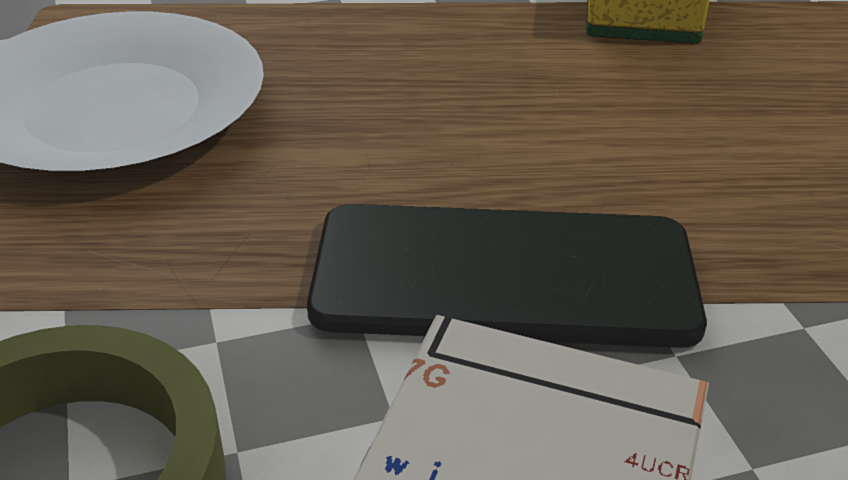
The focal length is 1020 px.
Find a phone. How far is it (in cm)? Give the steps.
Position in the image: (507, 274)
Edge pixels: (315, 266), (698, 283)
Size in the image = sqrt((698 - 315)^2 + (283 - 266)^2) = 383 px
Actual size: about 14.3 cm
Depth = focal length * actual size / size in the image = 1020 * 14.3 / 383 = 38.1 cm
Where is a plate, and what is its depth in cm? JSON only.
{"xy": [120, 89], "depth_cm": 49.0}
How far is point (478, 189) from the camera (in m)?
0.435
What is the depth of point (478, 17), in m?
0.561
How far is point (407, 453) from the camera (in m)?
0.209
